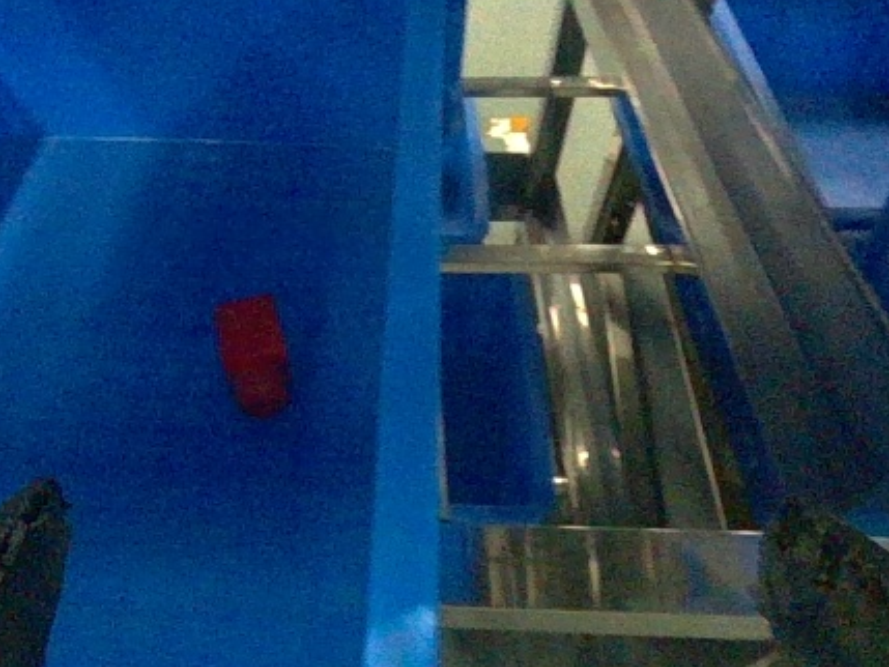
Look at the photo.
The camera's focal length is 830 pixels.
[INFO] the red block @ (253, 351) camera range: 0.395m
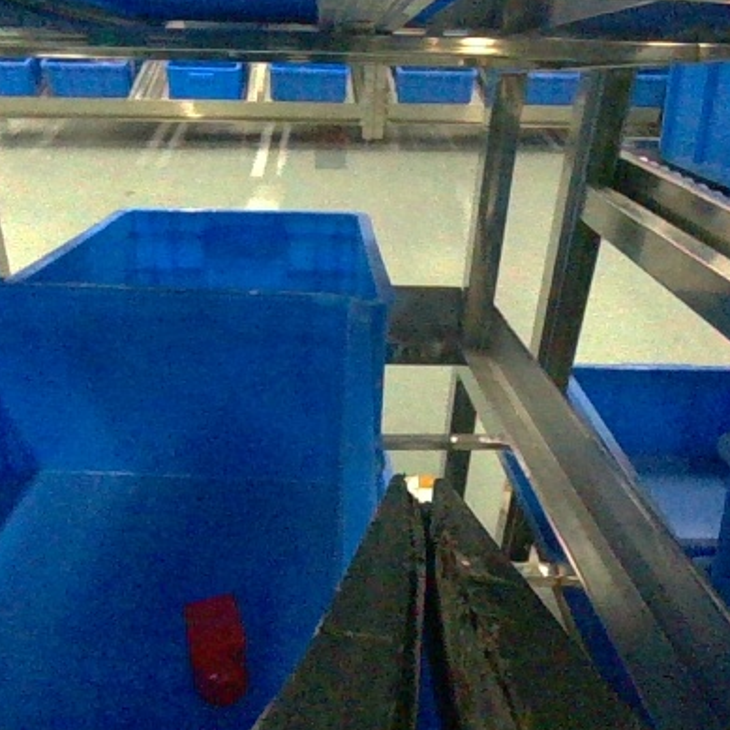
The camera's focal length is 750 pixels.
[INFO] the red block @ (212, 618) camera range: 0.432m
